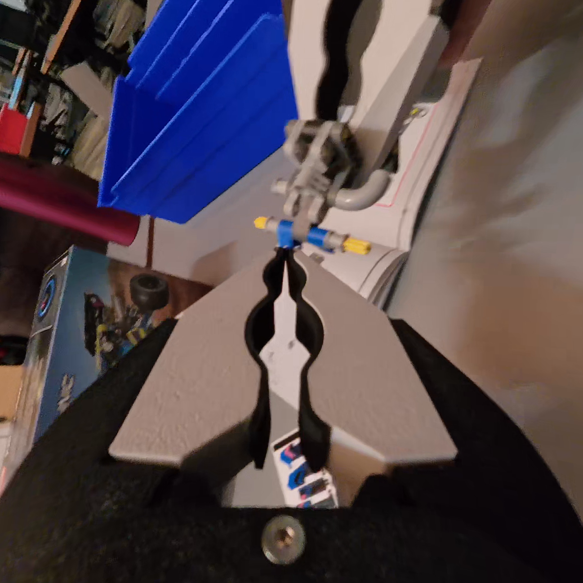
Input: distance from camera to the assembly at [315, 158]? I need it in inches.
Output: About 5.1 in.
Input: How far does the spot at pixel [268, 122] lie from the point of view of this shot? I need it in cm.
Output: About 33.5 cm.
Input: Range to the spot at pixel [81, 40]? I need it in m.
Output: About 2.681 m.
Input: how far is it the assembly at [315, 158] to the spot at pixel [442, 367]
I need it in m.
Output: About 0.083 m.
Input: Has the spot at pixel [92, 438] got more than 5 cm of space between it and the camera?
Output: Yes.
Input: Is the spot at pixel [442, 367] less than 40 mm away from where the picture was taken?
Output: No.
